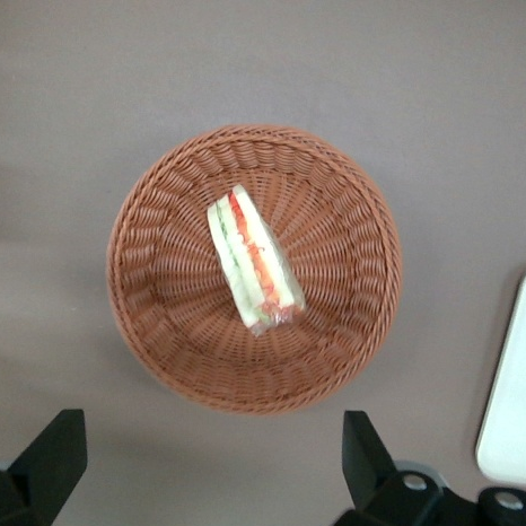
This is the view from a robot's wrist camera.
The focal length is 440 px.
Operator: which way does the sandwich move in the image to get to the round reddish-brown basket near (x=157, y=339), up or down? Return JSON.
Robot: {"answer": "down"}
Operator: Given a maximum jaw aperture of 8 in, is the round reddish-brown basket near (x=157, y=339) too wide to be grasped between the jaws? Return JSON.
Robot: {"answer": true}
Operator: Where is the sandwich relative to the round reddish-brown basket near (x=157, y=339) in the image, left or right? Return JSON.
Robot: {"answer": "right"}
